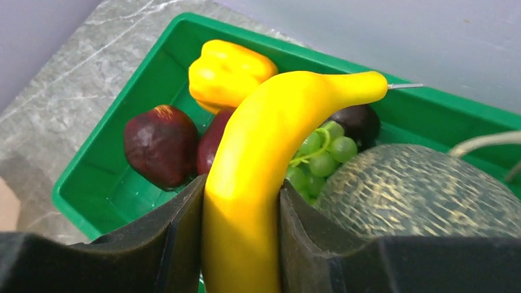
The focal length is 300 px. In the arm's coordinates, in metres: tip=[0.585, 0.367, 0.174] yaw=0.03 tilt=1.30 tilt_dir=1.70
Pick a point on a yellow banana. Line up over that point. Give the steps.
Yellow banana: pixel (259, 133)
Going straight down, the gripper lands at: (242, 184)
Offset right in the image ≈ 0.020 m
Offset up in the image ≈ 0.009 m
Image right, in the arm's axes = (cos(yaw), sin(yaw)) = (cos(0.03), sin(0.03)) = (1.000, 0.030)
Image up, in the arm's axes = (-sin(yaw), cos(yaw)) = (-0.030, 1.000)
Move = offset right × image right + offset up × image up = 0.020 × (1.000, 0.030) + 0.009 × (-0.030, 1.000) = (0.020, 0.010) m
Goal = tip + move = (0.585, 0.367) + (0.020, 0.010) = (0.605, 0.377) m
Distance to move = √(0.020² + 0.010²) = 0.022 m
Lined up before the move (within 0.02 m)? 0.022 ≥ 0.02, so no
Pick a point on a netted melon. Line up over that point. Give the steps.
Netted melon: pixel (420, 189)
Going straight down, the gripper lands at: (242, 184)
Offset right in the image ≈ 0.083 m
Offset up in the image ≈ -0.002 m
Image right, in the arm's axes = (cos(yaw), sin(yaw)) = (cos(0.03), sin(0.03)) = (1.000, 0.030)
Image up, in the arm's axes = (-sin(yaw), cos(yaw)) = (-0.030, 1.000)
Move = offset right × image right + offset up × image up = 0.083 × (1.000, 0.030) + (-0.002) × (-0.030, 1.000) = (0.083, 0.000) m
Goal = tip + move = (0.585, 0.367) + (0.083, 0.000) = (0.668, 0.367) m
Distance to move = √(0.083² + 0.000²) = 0.083 m
Lined up before the move (within 0.02 m)? 0.083 ≥ 0.02, so no
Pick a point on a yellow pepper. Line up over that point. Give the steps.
Yellow pepper: pixel (229, 71)
Going straight down, the gripper lands at: (242, 184)
Offset right in the image ≈ -0.045 m
Offset up in the image ≈ 0.132 m
Image right, in the arm's axes = (cos(yaw), sin(yaw)) = (cos(0.03), sin(0.03)) = (1.000, 0.030)
Image up, in the arm's axes = (-sin(yaw), cos(yaw)) = (-0.030, 1.000)
Move = offset right × image right + offset up × image up = -0.045 × (1.000, 0.030) + 0.132 × (-0.030, 1.000) = (-0.049, 0.131) m
Goal = tip + move = (0.585, 0.367) + (-0.049, 0.131) = (0.536, 0.498) m
Distance to move = √((-0.049)² + 0.131²) = 0.140 m
Lined up before the move (within 0.02 m)? 0.140 ≥ 0.02, so no
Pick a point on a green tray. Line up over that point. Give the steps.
Green tray: pixel (129, 196)
Going straight down, the gripper lands at: (242, 184)
Offset right in the image ≈ -0.198 m
Offset up in the image ≈ 0.044 m (measured in the arm's xy plane; from this camera angle, the point appears below the landing spot)
Image right, in the arm's axes = (cos(yaw), sin(yaw)) = (cos(0.03), sin(0.03)) = (1.000, 0.030)
Image up, in the arm's axes = (-sin(yaw), cos(yaw)) = (-0.030, 1.000)
Move = offset right × image right + offset up × image up = -0.198 × (1.000, 0.030) + 0.044 × (-0.030, 1.000) = (-0.199, 0.038) m
Goal = tip + move = (0.585, 0.367) + (-0.199, 0.038) = (0.386, 0.405) m
Distance to move = √((-0.199)² + 0.038²) = 0.203 m
Lined up before the move (within 0.02 m)? 0.203 ≥ 0.02, so no
